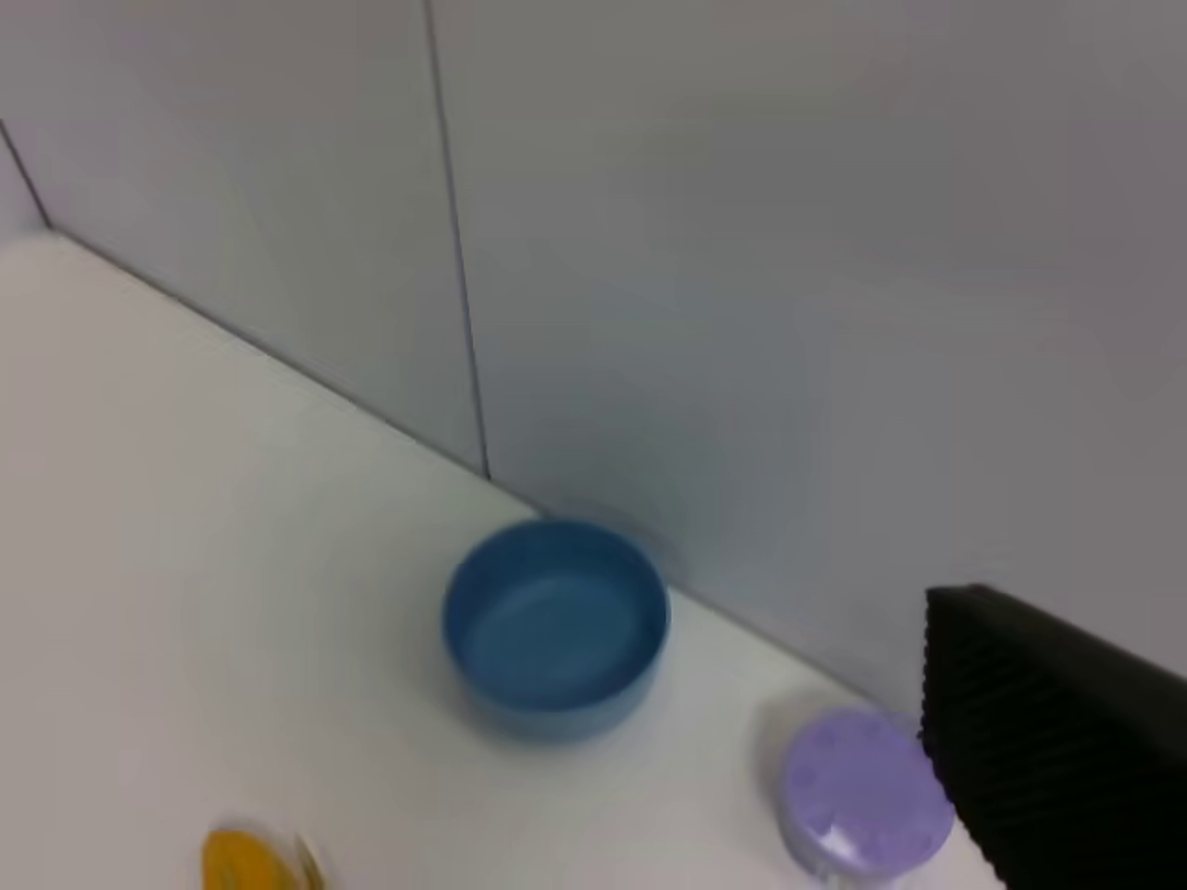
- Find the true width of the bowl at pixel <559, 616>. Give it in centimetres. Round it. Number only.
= 11
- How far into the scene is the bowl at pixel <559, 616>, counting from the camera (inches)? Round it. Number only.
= 24
